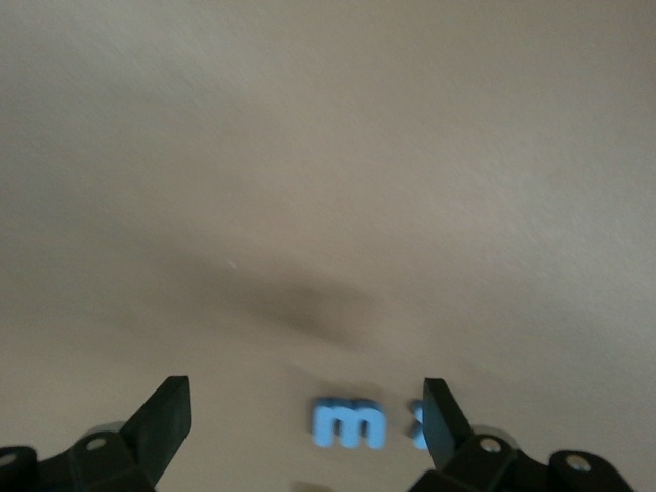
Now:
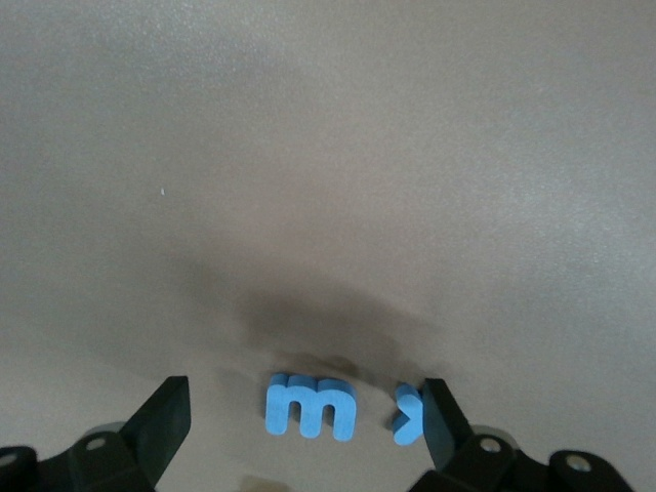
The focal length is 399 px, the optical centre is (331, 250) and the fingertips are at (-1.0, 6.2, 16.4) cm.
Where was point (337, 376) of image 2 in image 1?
[368, 397]
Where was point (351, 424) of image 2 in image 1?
[381, 435]
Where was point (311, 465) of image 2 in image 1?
[351, 471]
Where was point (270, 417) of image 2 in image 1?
[316, 432]
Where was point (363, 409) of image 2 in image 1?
[390, 422]
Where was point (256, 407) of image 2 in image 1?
[303, 424]
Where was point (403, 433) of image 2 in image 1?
[420, 439]
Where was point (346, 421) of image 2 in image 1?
[378, 433]
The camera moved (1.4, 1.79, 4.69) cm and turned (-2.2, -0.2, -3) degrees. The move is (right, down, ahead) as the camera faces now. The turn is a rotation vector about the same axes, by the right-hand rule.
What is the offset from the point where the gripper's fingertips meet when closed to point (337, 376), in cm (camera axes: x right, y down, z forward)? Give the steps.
Same point in image 1: (368, 397)
Lens distortion: small
With the camera's turn undone = (368, 397) rotated by (2.2, 0.2, 3) degrees = (362, 382)
Shift in x = 362 − 337 = 25 px
Pixels from centre = 362 − 331 = 31 px
Depth = (focal length × move right − pixels from centre × move ahead) / shift = (399 × 1.4 − 31 × 4.69) / 25 = (558.6 − 145.39) / 25 = 413.21 / 25 = 16.5 cm
Right of the camera = (x − centre x) × depth / focal length = (337 − 331) × 16.5 / 399 = 0.2 cm
Down from the camera = (y − centre y) × depth / focal length = (376 − 250) × 16.5 / 399 = 5.2 cm
Offset = (right, down, depth) − fingertips = (0.2, 5.2, 16.5) − (-1.0, 6.2, 16.4) = (1.2, -1.0, 0.1) cm
Would closing now pinch that exact spot? yes
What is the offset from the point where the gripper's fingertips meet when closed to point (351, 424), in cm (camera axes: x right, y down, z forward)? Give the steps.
Same point in image 1: (381, 435)
Lens distortion: small, but the point shifts too little to triangulate reliably
Estimated depth ≈ 16.0 cm
Right of the camera = (x − centre x) × depth / focal length = (351 − 331) × 16.0 / 399 = 0.8 cm
Down from the camera = (y − centre y) × depth / focal length = (424 − 250) × 16.0 / 399 = 7.0 cm
Offset = (right, down, depth) − fingertips = (0.8, 7.0, 16.0) − (-1.0, 6.2, 16.4) = (1.8, 0.8, -0.4) cm
Would closing now pinch that exact spot? yes
